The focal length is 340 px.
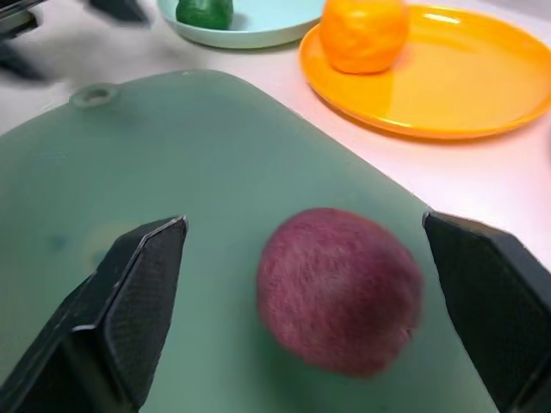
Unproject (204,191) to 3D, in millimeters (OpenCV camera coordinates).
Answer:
(-40, -9, 204)

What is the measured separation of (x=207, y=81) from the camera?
28.7 cm

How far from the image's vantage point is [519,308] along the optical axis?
0.062 metres

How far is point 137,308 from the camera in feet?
0.217

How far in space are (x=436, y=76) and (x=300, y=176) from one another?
0.164 meters

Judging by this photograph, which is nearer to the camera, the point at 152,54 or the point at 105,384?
the point at 105,384

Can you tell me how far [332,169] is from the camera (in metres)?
0.216

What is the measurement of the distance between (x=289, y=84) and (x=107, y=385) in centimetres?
26.6

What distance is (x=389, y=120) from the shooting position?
228 mm

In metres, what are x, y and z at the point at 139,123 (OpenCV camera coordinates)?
(-0.097, -0.061, 0.250)

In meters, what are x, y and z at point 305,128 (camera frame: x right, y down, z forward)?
(0.025, -0.055, 0.244)

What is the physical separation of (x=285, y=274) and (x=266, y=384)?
0.050 meters

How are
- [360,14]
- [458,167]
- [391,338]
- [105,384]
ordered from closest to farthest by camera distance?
[105,384] < [391,338] < [458,167] < [360,14]

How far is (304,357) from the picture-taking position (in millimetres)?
119

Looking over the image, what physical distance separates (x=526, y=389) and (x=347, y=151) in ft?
0.591

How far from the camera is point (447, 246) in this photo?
0.087m

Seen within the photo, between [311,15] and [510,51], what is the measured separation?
188 millimetres

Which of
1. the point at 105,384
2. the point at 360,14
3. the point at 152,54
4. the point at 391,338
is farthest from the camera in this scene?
the point at 152,54

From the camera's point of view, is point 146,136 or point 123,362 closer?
point 123,362

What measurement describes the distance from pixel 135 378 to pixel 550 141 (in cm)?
28.4

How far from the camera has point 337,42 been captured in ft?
0.875

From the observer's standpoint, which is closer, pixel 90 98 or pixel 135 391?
pixel 135 391

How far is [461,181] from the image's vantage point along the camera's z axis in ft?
0.686
